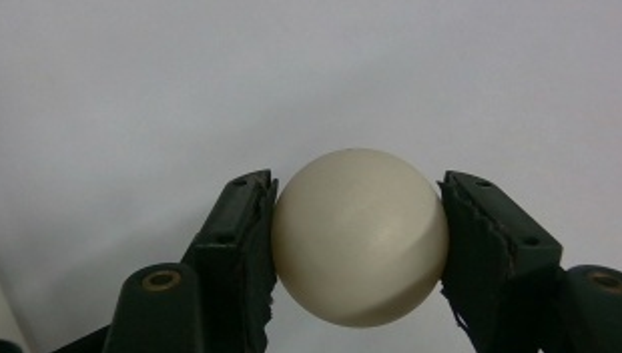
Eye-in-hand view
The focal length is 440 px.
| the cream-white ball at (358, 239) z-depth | 0.075 meters |
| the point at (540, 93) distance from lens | 0.233 meters |
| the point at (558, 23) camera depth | 0.251 meters |
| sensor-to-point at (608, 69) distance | 0.243 meters |
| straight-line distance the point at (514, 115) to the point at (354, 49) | 0.091 meters |
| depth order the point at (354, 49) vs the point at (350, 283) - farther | the point at (354, 49) |
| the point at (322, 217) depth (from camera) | 0.078 meters |
